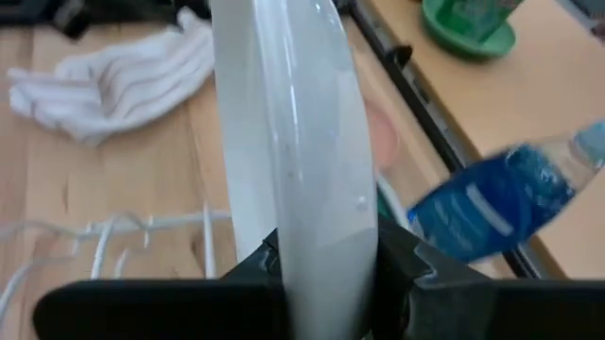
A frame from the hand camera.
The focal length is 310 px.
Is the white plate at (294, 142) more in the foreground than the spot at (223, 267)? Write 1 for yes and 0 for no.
1
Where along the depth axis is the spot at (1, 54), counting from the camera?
0.478 m.
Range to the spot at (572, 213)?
0.566 m.
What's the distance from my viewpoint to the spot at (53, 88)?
0.427 m.
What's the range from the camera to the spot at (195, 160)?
0.457 m.
